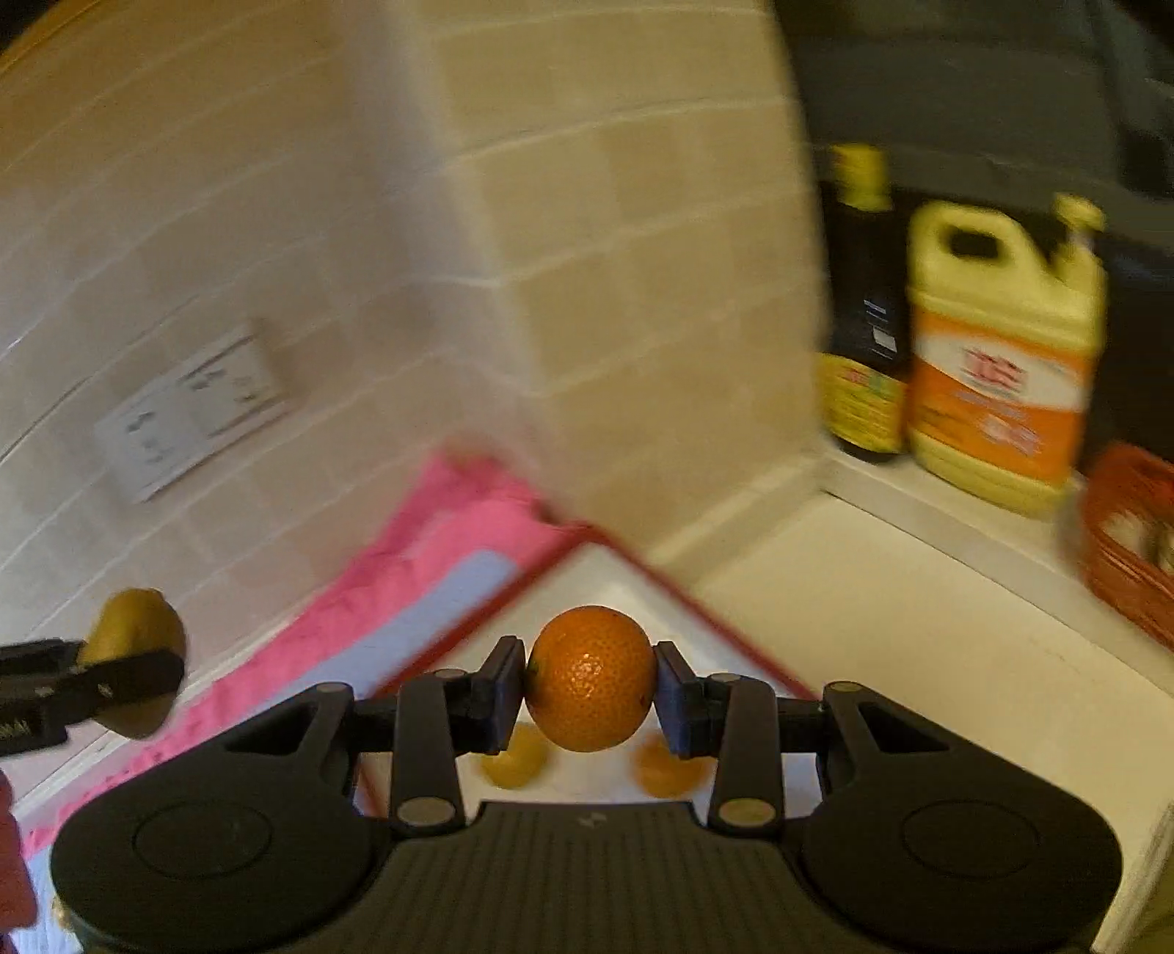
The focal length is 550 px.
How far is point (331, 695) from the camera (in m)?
0.08
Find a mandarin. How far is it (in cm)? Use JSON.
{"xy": [589, 677], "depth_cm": 12.0}
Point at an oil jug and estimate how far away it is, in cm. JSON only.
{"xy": [1002, 353], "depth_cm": 28.1}
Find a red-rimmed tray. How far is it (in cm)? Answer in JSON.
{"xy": [588, 566], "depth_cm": 38.4}
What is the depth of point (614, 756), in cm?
31.1
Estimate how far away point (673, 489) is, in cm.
41.5
